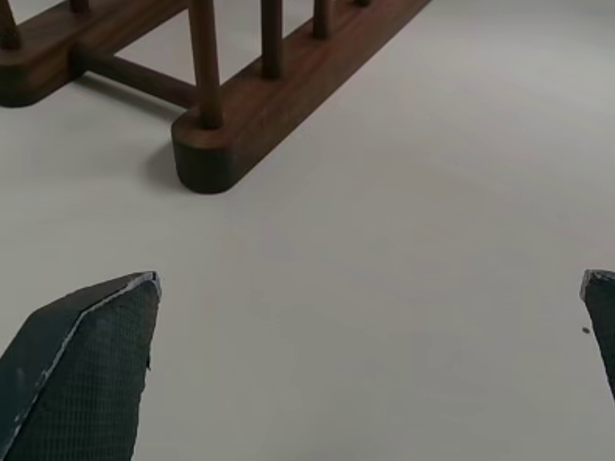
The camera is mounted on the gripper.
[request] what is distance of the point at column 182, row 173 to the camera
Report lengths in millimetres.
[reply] Around 206 mm.
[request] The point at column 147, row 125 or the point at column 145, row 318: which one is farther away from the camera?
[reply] The point at column 147, row 125 is the more distant one.
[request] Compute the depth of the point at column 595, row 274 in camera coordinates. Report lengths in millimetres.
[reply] The point at column 595, row 274 sits about 98 mm away.
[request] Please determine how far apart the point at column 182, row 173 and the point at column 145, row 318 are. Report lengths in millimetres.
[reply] Roughly 117 mm.
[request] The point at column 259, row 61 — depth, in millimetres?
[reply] Depth: 235 mm.
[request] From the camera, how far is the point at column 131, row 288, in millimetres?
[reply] That's 89 mm.
